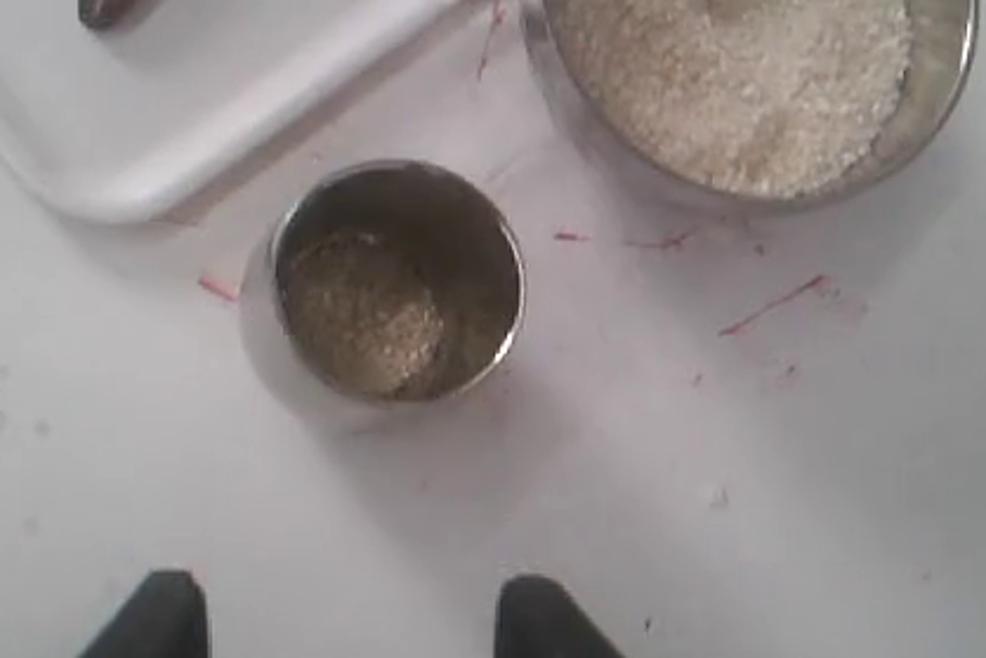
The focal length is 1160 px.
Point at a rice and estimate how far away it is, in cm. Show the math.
Location: (730, 12)
Edge pixels: (560, 40), (909, 40)
Size in pixels = 909 − 560 = 349 px
Physical size ≈ 11.4 cm
Distance = focal length × physical size ÷ size in pixels = 1160 × 11.4 ÷ 349 = 37.9 cm
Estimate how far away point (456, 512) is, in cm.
38.5
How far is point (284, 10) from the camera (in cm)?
39.9
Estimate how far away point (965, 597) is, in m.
0.410
